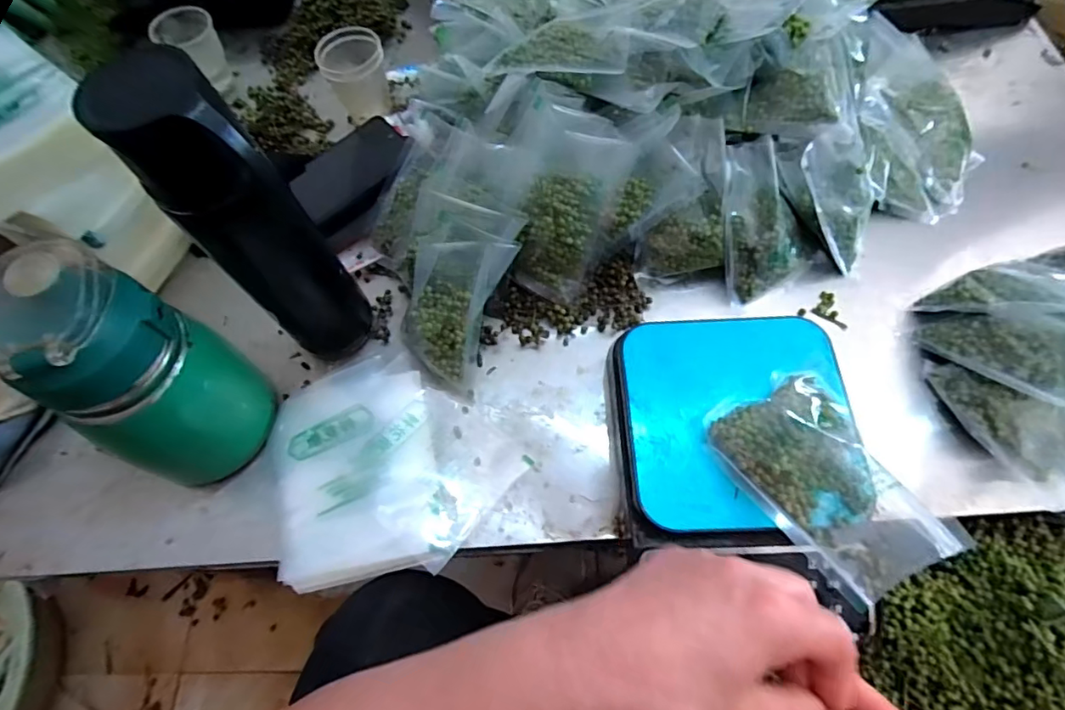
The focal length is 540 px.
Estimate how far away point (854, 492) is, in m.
0.315
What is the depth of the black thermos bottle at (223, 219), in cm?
35.0
